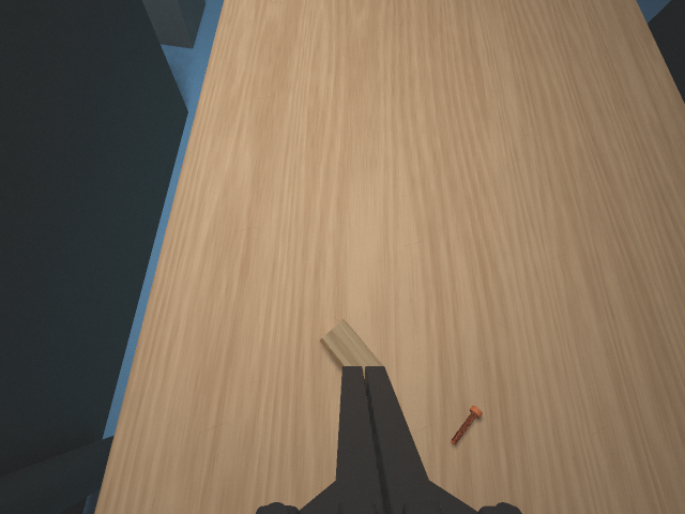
Can you tell how far the block at pixel (348, 347) is from the camera, in cm? Answer in JSON.
Answer: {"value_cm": 29.2}
Tell me which of the bolt at pixel (467, 423) and pixel (91, 120) sits nearer to the lens. Answer in JSON.
Answer: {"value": "bolt at pixel (467, 423)"}
What's the depth of pixel (421, 114) in this frame, in cm? Answer in JSON.
Answer: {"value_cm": 44.9}
between pixel (680, 162) and pixel (478, 324) which is further from camera
Answer in JSON.
Answer: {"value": "pixel (680, 162)"}
